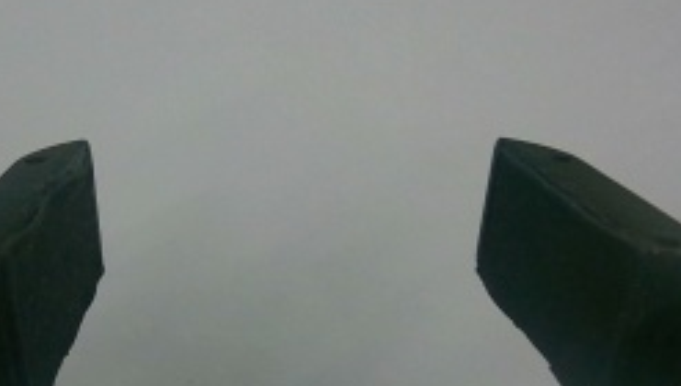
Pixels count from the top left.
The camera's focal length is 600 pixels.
From the viewpoint of this photo, the surface at (478, 337) is 17.2 cm away.
Relative to the camera, the surface at (310, 86) sits at a depth of 21.6 cm.
The straight-line distance between the surface at (310, 86) and the surface at (133, 365) is 11.5 cm.
Measured point to point, the surface at (445, 290) and the surface at (478, 337) are 1.6 cm apart.
Depth comparison of the surface at (133, 365) and the surface at (445, 290): the farther is the surface at (445, 290).
Of the two, the surface at (472, 285) and the surface at (547, 266), the farther is the surface at (472, 285).
